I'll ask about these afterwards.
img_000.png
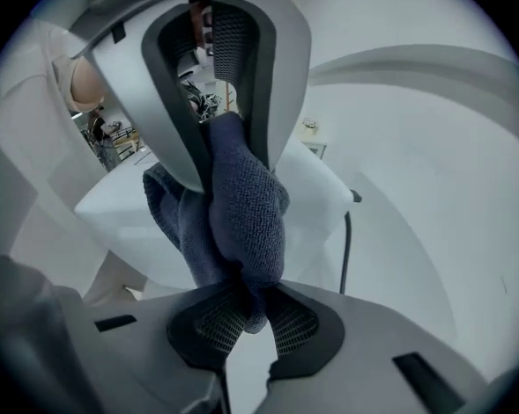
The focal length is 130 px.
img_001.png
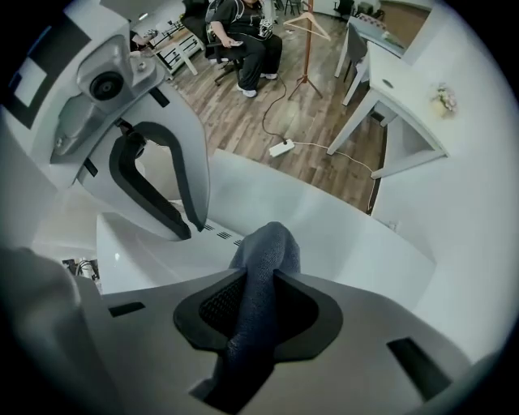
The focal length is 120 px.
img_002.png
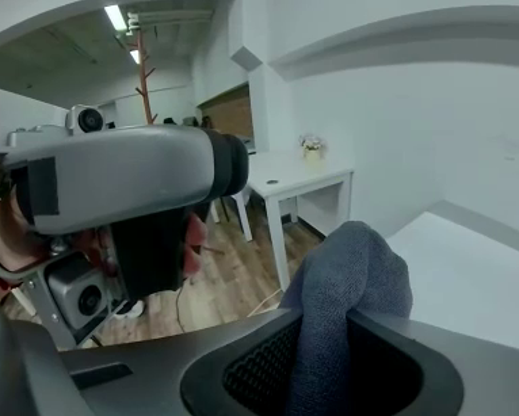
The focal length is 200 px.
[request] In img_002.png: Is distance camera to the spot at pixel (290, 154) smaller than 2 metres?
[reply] Yes.
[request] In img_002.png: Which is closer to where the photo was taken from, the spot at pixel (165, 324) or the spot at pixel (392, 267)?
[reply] The nearer to the camera, of the spot at pixel (165, 324) and the spot at pixel (392, 267), is the spot at pixel (392, 267).
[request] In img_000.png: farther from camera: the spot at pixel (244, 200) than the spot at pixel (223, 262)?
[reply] No.
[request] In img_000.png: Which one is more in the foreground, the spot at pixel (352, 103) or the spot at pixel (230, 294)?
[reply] For the spot at pixel (352, 103) versus the spot at pixel (230, 294), closer to the camera is the spot at pixel (230, 294).
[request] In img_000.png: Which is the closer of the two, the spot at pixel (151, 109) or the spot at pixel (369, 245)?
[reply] Depth-wise, of the spot at pixel (151, 109) and the spot at pixel (369, 245), the nearer is the spot at pixel (151, 109).
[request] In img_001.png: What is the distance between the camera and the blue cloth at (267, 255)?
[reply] In camera coordinates, the blue cloth at (267, 255) has a depth of 0.106 metres.
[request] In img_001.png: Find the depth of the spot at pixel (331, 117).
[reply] The camera sees the spot at pixel (331, 117) at a depth of 0.992 metres.
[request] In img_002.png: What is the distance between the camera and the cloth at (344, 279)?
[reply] Looking through the camera, the cloth at (344, 279) is about 0.096 metres away.
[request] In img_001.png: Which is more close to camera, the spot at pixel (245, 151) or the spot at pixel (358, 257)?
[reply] Of the spot at pixel (245, 151) and the spot at pixel (358, 257), the lower depth value goes to the spot at pixel (358, 257).
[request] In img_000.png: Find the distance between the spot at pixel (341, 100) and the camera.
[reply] Relative to the camera, the spot at pixel (341, 100) sits at a depth of 0.866 metres.
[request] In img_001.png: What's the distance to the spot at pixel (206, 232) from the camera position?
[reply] The image puts the spot at pixel (206, 232) at a depth of 0.243 metres.
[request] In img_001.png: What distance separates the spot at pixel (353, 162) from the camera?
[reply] Seen from the camera, the spot at pixel (353, 162) lies at a depth of 0.948 metres.
